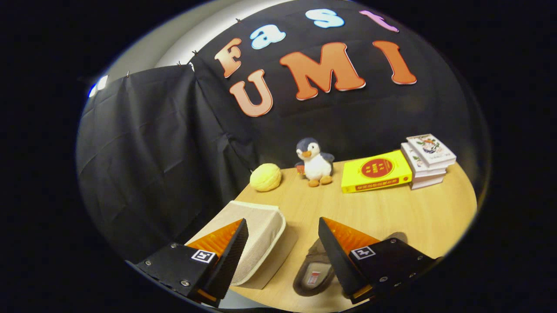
| the bumpy yellow ball at x=266, y=176 width | 15 cm. |
| the storage box at x=261, y=225 depth value | 27 cm. |
| the light wood-grain desk at x=391, y=208 depth from viewpoint | 32 cm. |
| the flat yellow book at x=376, y=169 depth estimate | 45 cm. |
